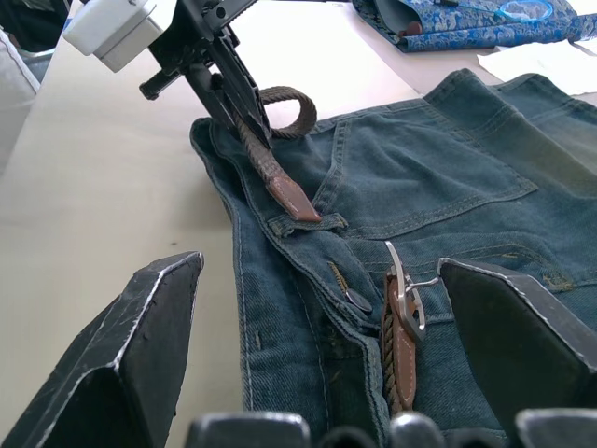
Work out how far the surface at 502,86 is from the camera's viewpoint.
Somewhere near 42.9 centimetres.
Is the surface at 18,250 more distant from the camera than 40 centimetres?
No
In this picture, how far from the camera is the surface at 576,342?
That's 6.1 centimetres.
